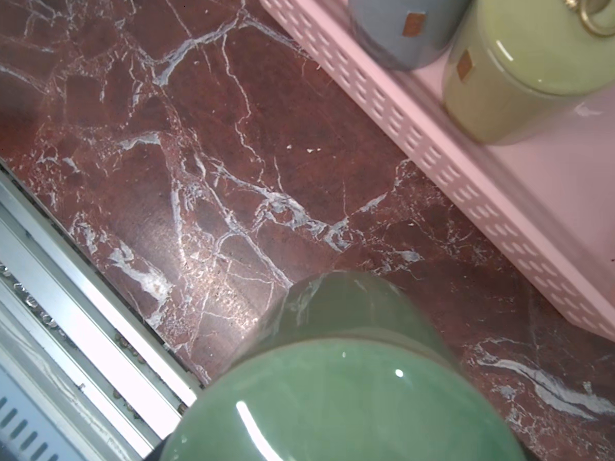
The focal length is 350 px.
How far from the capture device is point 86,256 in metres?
0.28

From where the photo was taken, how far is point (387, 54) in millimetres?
233

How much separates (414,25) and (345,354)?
19.2cm

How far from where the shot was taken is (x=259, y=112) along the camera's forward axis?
0.27m

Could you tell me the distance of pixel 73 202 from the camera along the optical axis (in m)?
0.28

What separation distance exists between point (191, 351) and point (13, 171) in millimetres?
188

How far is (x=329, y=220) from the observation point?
0.25m

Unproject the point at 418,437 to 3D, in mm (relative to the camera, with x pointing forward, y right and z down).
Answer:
(58, 20, 34)

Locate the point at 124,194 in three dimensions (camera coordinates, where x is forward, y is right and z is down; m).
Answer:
(0.276, -0.135, -0.024)

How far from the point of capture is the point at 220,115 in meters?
0.27

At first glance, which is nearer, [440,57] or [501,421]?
[501,421]

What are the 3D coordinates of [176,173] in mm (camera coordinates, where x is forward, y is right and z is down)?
(271, -96, -39)

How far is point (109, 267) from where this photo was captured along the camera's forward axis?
27.5 centimetres

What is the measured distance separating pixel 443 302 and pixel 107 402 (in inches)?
10.15

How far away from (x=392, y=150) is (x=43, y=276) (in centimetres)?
27.6

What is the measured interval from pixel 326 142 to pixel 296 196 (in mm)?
43

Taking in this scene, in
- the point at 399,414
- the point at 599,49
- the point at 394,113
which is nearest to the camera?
the point at 399,414

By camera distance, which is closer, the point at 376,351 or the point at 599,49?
the point at 376,351

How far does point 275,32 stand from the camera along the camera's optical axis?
266 millimetres

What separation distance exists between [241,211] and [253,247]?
26 millimetres

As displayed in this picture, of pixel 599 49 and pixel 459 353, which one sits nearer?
pixel 599 49

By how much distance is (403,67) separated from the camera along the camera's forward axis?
0.806ft

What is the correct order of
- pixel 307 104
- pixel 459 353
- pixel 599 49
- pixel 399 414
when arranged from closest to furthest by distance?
pixel 399 414
pixel 599 49
pixel 459 353
pixel 307 104
